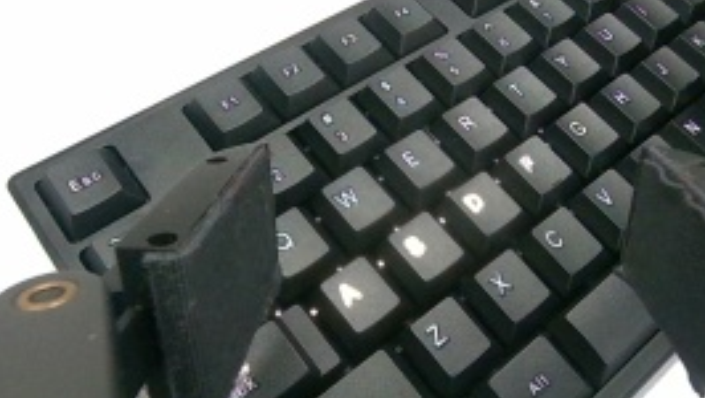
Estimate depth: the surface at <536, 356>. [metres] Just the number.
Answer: 0.118
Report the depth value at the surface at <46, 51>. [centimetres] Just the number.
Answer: 18.4
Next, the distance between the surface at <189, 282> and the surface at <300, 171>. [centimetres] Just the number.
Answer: 6.7
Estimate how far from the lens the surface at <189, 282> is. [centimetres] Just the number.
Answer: 7.5
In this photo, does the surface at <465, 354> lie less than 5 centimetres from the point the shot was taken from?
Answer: nope
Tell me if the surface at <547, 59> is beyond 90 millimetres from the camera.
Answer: yep
